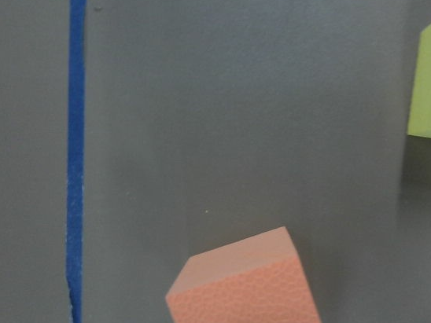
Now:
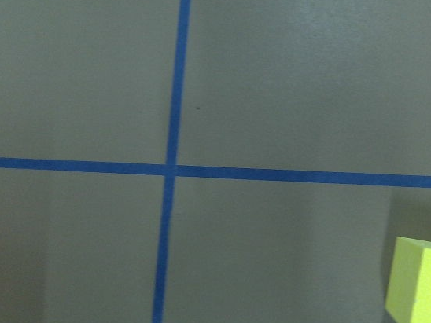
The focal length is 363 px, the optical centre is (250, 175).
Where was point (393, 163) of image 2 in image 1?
out of view
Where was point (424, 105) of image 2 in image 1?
out of view
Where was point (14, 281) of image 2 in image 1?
out of view
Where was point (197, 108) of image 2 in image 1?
out of view
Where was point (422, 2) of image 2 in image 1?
out of view
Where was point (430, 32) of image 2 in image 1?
out of view
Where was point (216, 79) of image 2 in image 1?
out of view
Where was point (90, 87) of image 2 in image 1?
out of view
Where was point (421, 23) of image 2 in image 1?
out of view
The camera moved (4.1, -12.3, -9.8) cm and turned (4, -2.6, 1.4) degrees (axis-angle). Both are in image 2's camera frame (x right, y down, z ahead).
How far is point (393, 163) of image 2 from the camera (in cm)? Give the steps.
Same point in image 1: out of view, so can't triangulate
Estimated depth ≈ 29.5 cm
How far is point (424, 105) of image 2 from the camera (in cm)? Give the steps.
Same point in image 1: out of view, so can't triangulate
Estimated depth ≈ 29.3 cm
